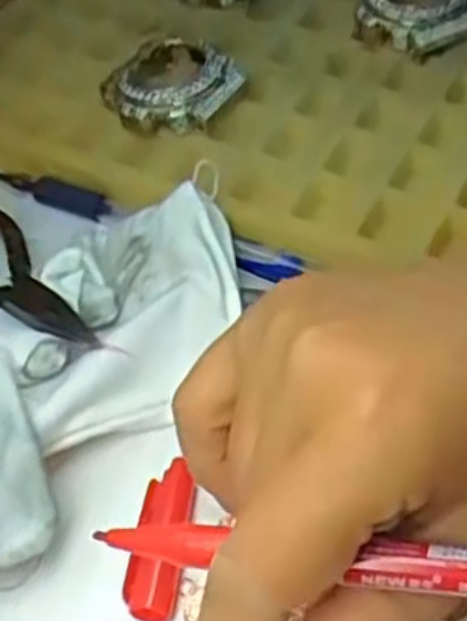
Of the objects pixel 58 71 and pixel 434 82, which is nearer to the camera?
pixel 434 82

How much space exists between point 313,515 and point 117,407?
4.75 inches

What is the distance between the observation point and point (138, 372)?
0.913 ft

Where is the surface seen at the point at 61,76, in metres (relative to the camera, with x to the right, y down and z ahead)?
(-0.071, -0.098, 0.378)

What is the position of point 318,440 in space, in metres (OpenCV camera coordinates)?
(0.016, 0.025, 0.170)

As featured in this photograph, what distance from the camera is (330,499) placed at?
6.56 inches

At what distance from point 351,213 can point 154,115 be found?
87 millimetres

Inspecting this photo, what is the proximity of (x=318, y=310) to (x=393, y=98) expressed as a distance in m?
0.166

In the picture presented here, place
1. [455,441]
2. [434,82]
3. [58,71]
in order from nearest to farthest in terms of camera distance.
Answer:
[455,441]
[434,82]
[58,71]

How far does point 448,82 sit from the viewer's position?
0.333m

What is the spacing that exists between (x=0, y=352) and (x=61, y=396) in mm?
24

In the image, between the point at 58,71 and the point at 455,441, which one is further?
the point at 58,71

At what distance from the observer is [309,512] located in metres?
0.167

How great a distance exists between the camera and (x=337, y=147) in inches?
12.77

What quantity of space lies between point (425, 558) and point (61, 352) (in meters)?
0.142

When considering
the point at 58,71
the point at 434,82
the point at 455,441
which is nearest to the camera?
the point at 455,441

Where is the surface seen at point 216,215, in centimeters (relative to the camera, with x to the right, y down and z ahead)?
(-0.5, -3.2, 30.5)

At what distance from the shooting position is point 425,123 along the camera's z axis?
0.326 meters

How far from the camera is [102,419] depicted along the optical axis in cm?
27.5

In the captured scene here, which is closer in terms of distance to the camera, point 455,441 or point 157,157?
point 455,441

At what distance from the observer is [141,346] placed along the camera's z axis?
277 millimetres

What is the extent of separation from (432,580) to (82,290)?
164 mm

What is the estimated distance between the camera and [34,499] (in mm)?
248
